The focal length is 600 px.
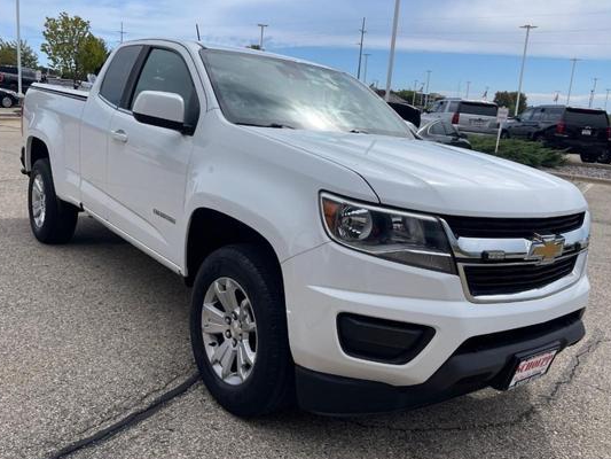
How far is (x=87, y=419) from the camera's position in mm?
2818

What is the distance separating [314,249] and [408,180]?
1.53 ft

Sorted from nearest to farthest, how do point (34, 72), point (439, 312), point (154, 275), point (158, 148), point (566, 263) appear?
1. point (439, 312)
2. point (566, 263)
3. point (158, 148)
4. point (154, 275)
5. point (34, 72)

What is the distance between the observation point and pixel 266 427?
9.36 feet

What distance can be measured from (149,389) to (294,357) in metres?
1.02

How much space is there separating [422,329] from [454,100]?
66.4ft

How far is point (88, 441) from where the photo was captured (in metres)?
2.66

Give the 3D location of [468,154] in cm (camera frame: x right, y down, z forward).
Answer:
(92, -43, 342)

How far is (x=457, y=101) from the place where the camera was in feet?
69.4

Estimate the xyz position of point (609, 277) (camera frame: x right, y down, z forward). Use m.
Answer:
(3.04, 0.48, 6.11)

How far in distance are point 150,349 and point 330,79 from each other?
7.20ft

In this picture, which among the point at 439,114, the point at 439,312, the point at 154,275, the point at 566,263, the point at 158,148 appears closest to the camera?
the point at 439,312

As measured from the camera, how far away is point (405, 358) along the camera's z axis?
2.37 meters

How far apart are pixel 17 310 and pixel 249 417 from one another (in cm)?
202

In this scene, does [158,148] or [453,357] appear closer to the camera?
[453,357]

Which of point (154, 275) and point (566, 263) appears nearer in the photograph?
point (566, 263)

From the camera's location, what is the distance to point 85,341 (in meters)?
3.62

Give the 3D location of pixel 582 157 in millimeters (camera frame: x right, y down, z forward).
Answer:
(9051, -2342, 19818)

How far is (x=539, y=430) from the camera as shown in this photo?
309 centimetres

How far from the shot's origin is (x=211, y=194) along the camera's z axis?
2.98 meters

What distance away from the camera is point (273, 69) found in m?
3.87

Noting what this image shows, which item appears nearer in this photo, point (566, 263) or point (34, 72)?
point (566, 263)

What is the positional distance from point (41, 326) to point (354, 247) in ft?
7.81
